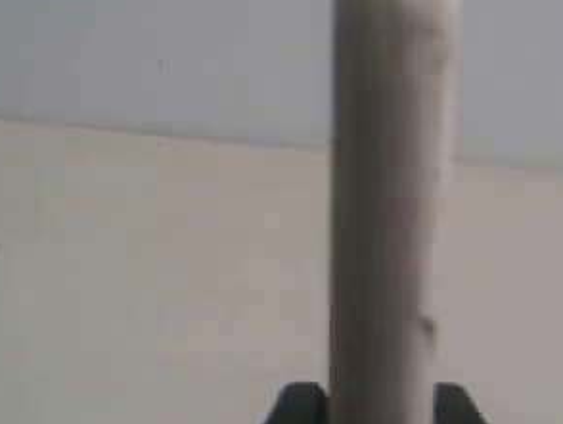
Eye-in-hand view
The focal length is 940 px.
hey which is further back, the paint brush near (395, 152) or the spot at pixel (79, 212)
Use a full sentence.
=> Seen from the camera, of the paint brush near (395, 152) and the spot at pixel (79, 212) the further one is the spot at pixel (79, 212).
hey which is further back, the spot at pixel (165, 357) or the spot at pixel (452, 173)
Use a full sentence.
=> Seen from the camera, of the spot at pixel (165, 357) and the spot at pixel (452, 173) the further one is the spot at pixel (452, 173).
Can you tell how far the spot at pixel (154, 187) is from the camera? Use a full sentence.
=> In camera coordinates, the spot at pixel (154, 187) has a depth of 495 millimeters.
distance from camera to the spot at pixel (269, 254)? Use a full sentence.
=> The distance between the lens and the spot at pixel (269, 254) is 452 millimeters.
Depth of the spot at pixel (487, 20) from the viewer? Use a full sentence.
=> The distance between the lens and the spot at pixel (487, 20) is 471 millimeters.
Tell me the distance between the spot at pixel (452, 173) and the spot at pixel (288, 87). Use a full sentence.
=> distance from the spot at pixel (452, 173) to the spot at pixel (288, 87) is roughly 103 millimeters
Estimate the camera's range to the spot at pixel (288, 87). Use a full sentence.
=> The camera is separated from the spot at pixel (288, 87) by 510 millimeters.
